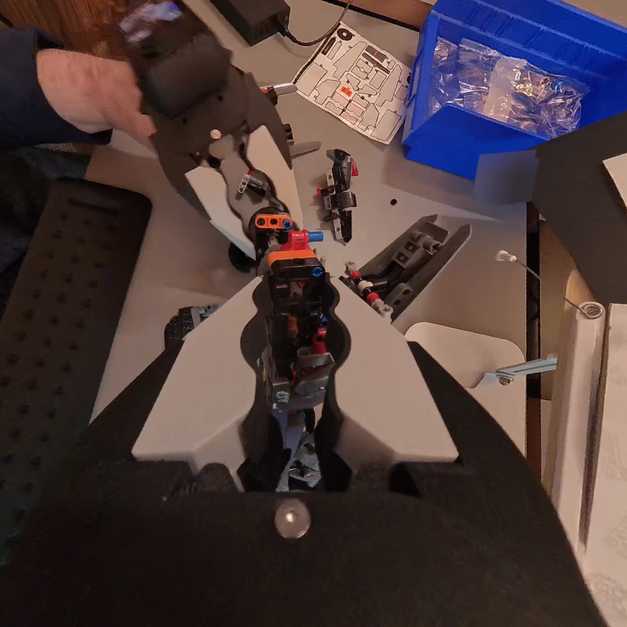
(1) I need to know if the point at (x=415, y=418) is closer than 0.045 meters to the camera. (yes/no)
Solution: No.
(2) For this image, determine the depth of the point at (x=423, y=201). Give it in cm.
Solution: 42.6 centimeters.
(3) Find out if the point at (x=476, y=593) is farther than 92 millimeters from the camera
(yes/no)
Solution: No.
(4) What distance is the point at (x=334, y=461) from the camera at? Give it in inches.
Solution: 5.9 inches.
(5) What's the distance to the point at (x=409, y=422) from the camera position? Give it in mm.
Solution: 71 millimeters.
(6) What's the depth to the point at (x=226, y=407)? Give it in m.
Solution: 0.072 meters.
